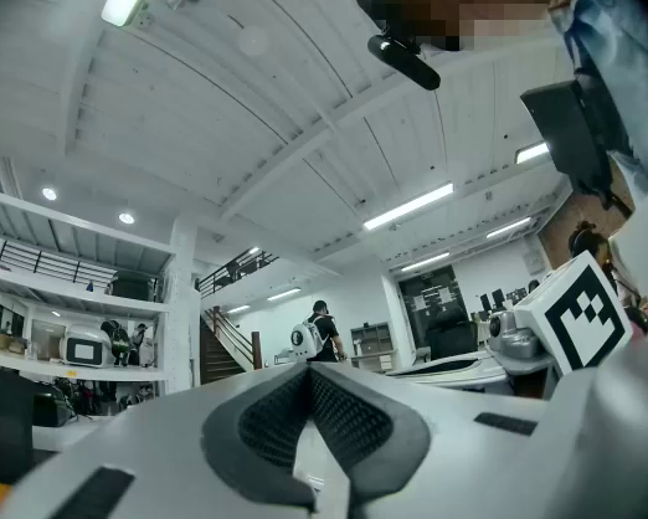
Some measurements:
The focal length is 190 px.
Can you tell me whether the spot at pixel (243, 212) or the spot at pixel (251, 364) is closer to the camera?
the spot at pixel (243, 212)
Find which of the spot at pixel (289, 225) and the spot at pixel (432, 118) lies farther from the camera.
the spot at pixel (289, 225)
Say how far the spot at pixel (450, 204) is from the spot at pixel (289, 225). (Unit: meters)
2.78 m
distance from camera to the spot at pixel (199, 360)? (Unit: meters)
2.68 m
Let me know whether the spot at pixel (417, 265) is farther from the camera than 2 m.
yes
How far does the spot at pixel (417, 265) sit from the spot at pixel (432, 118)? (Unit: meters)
3.50 m
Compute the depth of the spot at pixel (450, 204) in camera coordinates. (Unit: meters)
2.97 m
